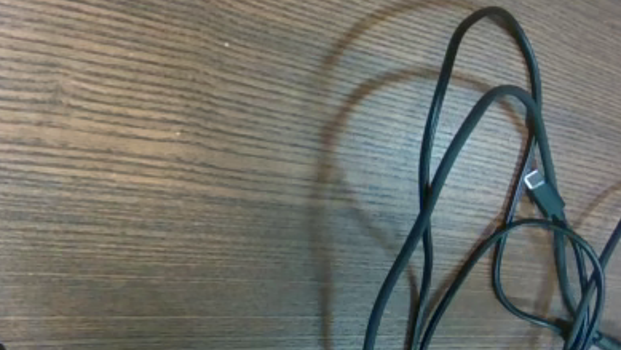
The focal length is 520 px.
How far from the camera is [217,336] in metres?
0.19

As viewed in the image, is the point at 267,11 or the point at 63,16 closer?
the point at 63,16

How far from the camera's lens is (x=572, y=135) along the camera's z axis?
26.1 centimetres

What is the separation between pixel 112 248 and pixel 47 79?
0.186ft

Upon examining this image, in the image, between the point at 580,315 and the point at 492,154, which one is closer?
the point at 492,154

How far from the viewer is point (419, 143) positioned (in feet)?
0.71

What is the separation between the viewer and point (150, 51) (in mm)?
158

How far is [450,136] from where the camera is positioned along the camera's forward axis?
224mm

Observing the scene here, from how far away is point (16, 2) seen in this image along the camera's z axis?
13.8 cm

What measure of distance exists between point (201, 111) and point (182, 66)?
16 millimetres

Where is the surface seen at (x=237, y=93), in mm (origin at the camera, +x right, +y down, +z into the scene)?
(-25, -27, 174)

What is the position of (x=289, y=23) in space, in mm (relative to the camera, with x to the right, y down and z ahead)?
(-7, -52, 178)

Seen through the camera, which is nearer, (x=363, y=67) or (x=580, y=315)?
(x=363, y=67)

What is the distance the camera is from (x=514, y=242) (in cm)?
25.8

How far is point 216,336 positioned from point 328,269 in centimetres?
5.1

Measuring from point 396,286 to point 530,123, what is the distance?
97 mm

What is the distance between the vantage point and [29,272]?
153mm

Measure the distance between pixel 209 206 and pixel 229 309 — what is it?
0.134 feet

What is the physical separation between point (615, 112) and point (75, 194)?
10.09 inches

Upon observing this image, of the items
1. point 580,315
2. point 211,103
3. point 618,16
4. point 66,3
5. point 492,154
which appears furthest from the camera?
point 580,315

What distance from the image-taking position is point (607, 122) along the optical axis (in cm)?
27.1

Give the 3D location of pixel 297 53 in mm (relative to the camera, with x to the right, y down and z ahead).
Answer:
(-5, -42, 182)

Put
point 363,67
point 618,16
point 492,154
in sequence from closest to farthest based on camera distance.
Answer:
point 363,67 < point 492,154 < point 618,16
